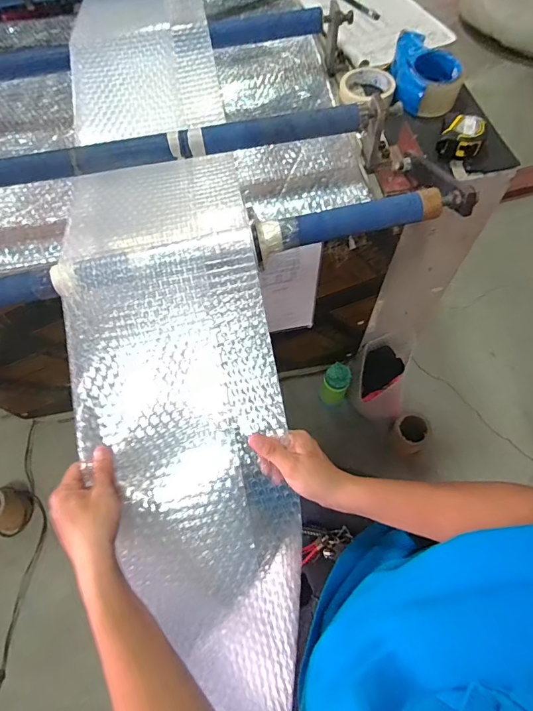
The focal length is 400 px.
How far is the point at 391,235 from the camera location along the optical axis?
68.3 centimetres

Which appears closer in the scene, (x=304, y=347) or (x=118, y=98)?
(x=118, y=98)

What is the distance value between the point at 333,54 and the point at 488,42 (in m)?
1.754

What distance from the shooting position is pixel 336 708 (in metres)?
0.295

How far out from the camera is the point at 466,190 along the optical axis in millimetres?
490

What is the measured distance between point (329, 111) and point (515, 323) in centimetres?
107.1

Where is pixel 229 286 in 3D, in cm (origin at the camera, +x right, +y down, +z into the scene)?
(-4.3, -8.0, 46.8)

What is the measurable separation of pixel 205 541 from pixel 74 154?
530 millimetres

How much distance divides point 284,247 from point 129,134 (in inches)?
12.53

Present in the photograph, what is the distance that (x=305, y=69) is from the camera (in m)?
0.757

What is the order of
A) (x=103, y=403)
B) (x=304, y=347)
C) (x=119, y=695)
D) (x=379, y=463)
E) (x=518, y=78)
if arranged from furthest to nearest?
(x=518, y=78)
(x=379, y=463)
(x=304, y=347)
(x=103, y=403)
(x=119, y=695)

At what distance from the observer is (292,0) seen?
0.850 m

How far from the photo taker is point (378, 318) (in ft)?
3.174

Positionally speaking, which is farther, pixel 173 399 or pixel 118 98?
pixel 118 98

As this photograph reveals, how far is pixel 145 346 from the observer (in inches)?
18.36

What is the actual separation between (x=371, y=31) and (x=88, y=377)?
2.771 feet

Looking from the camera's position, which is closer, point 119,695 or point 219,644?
point 119,695

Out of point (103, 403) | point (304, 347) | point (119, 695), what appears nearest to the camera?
point (119, 695)

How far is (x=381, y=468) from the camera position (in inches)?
46.81

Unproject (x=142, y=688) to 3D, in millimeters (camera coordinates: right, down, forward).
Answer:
(-104, 281, 341)

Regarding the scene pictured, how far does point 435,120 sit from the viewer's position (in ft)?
2.189

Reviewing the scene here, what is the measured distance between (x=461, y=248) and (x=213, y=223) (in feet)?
1.636

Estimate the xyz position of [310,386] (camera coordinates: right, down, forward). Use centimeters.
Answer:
(13.5, 9.4, 123.2)
